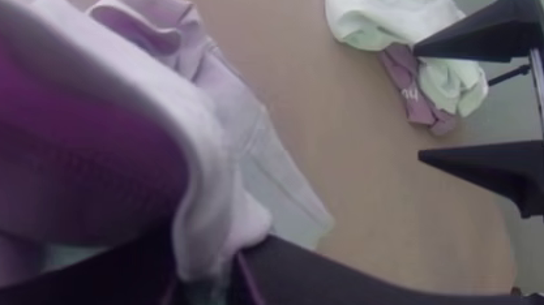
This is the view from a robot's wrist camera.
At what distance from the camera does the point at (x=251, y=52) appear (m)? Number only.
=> 0.435
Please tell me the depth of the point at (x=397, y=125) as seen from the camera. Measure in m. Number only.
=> 0.581
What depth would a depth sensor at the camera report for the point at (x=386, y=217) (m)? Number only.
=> 0.517
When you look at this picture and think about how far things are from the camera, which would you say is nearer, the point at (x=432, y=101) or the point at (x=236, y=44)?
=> point at (x=236, y=44)
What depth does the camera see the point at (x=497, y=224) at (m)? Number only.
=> 0.750
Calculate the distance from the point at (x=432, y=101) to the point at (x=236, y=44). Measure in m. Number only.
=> 0.324
